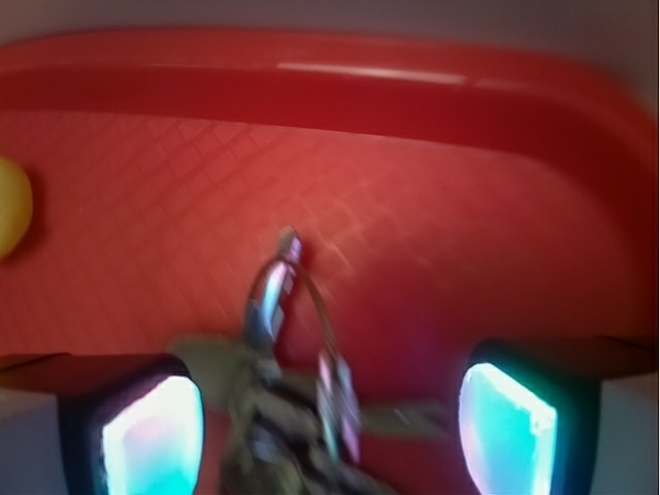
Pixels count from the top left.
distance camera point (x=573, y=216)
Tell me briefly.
About 0.081 meters.
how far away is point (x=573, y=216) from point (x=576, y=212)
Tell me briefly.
I get 0.001 meters.
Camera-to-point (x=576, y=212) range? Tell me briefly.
Around 0.081 meters.
